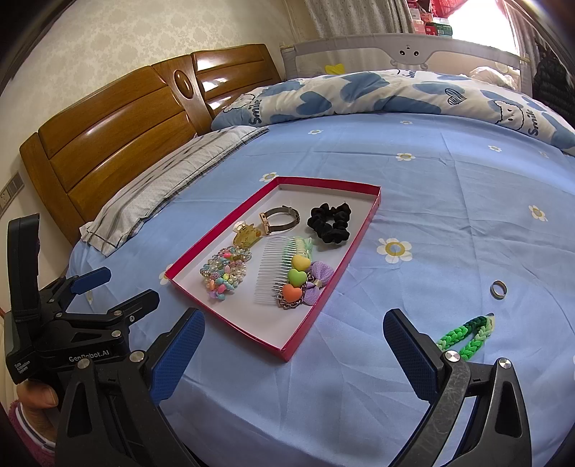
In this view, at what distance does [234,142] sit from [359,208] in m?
0.61

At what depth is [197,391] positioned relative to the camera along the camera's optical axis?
170 millimetres

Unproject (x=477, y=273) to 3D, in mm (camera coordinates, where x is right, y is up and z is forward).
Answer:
(221, -32, 195)

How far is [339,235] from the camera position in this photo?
0.900ft

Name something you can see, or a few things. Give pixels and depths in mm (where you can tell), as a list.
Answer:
- hair comb (288, 276)
- bed sheet (449, 202): 295 mm

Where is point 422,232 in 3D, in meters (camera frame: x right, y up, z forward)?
(0.179, 0.020, 0.266)

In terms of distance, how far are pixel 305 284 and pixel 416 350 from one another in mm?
161

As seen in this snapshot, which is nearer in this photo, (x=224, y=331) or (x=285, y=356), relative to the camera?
(x=285, y=356)

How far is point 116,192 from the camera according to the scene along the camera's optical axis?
0.70m

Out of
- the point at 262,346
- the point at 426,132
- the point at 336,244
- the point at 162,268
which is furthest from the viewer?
the point at 426,132

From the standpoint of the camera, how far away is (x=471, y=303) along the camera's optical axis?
0.570 feet

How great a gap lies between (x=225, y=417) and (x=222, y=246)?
251mm

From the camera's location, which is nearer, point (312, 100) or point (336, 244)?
point (336, 244)

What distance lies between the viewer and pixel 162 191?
549 mm

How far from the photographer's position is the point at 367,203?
34.1 cm

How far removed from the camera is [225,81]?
1.05 metres

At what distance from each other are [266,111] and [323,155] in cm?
53.5

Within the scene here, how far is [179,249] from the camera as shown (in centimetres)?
36.2
